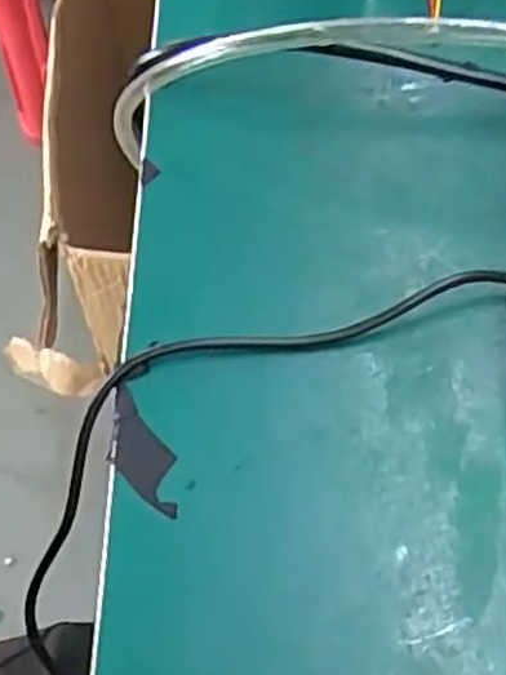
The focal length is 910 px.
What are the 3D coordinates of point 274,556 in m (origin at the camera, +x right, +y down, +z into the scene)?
(0.006, 0.058, 0.240)

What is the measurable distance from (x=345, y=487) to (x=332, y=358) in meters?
0.04

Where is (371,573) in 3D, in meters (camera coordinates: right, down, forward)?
(0.031, 0.062, 0.234)

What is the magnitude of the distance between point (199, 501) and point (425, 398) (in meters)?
0.07

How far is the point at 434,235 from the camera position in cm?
27.9

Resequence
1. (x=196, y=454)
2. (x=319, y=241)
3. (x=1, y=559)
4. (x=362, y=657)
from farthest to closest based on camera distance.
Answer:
(x=1, y=559) → (x=319, y=241) → (x=196, y=454) → (x=362, y=657)

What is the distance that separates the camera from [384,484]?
246 mm

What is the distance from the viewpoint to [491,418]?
25.1 cm

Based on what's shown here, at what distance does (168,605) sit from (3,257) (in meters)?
1.33

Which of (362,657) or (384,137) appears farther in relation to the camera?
(384,137)

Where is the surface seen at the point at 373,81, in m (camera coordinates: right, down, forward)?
(0.042, -0.088, 0.311)

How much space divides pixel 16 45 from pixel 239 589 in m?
1.08

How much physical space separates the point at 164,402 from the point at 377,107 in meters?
0.13

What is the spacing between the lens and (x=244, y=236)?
0.29m

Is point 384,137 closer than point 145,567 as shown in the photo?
No

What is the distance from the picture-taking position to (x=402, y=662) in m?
0.22

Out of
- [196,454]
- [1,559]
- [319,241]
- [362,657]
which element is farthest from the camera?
[1,559]

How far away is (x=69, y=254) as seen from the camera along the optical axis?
667 millimetres

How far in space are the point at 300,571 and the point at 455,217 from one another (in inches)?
4.76

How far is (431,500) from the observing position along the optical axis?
0.793 feet

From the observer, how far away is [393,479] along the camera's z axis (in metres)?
0.25

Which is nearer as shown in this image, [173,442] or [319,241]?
[173,442]

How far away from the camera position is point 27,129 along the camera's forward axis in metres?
1.30
